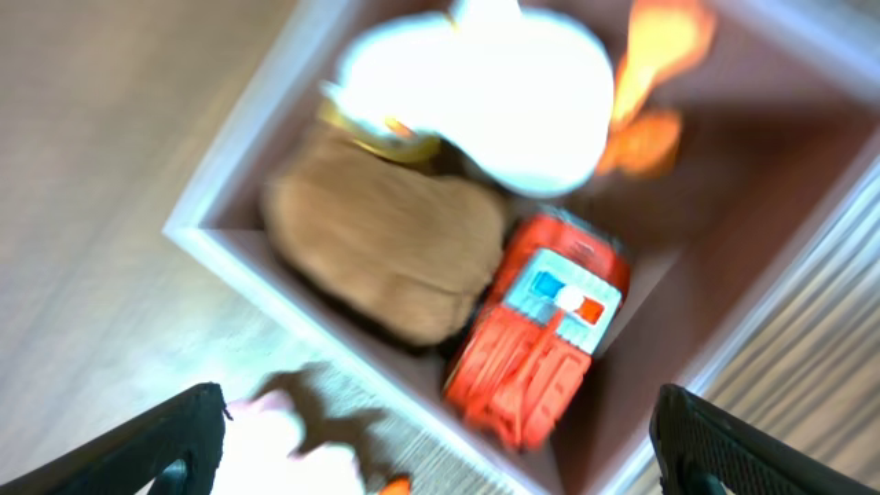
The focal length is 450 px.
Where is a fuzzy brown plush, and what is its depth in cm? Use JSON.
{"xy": [387, 231], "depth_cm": 19.0}
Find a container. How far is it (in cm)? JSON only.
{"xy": [717, 224], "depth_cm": 22.7}
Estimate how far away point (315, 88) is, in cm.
20.0
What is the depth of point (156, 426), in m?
0.073
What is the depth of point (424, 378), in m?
0.193
